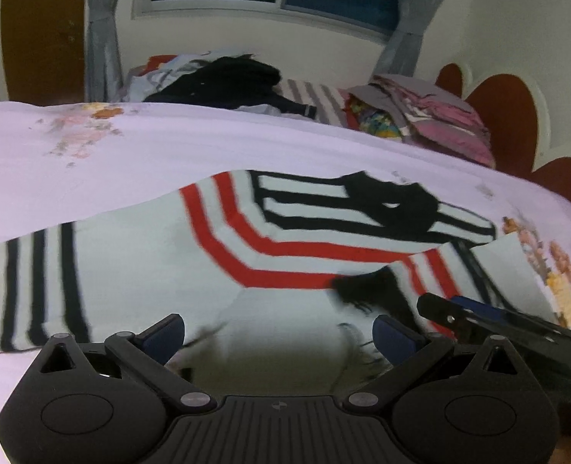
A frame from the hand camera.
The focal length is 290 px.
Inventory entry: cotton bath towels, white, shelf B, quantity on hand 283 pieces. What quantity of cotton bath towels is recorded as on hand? 283 pieces
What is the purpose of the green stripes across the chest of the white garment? The stripes across the chest of the white garment are red and black, not green.
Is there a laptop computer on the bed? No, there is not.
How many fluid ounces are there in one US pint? 16 US fluid ounces
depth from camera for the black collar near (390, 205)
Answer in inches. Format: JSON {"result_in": 14}
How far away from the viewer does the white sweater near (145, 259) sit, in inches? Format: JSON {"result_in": 10}
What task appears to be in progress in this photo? A long-sleeved garment laid out on a bed appears to be in the process of being folded.
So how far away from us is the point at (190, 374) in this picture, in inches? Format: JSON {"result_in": 7}
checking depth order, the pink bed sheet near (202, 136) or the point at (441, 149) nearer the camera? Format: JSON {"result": "pink bed sheet near (202, 136)"}
